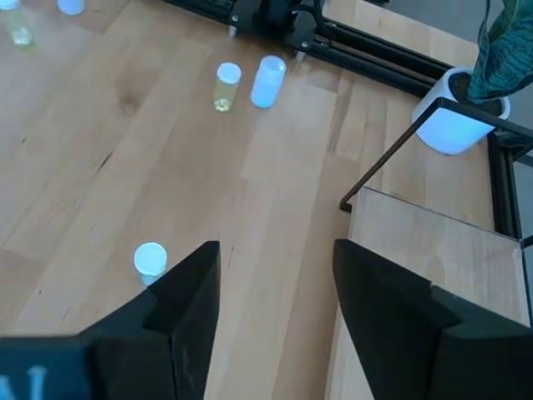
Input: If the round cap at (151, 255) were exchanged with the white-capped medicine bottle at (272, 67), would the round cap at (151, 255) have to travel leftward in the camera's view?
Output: no
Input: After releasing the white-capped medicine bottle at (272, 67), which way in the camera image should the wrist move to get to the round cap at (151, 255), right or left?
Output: left
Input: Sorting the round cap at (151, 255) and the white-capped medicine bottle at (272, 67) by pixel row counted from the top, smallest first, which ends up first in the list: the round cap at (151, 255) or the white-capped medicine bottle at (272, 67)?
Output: the white-capped medicine bottle
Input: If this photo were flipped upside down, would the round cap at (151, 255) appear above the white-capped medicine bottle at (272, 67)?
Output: yes
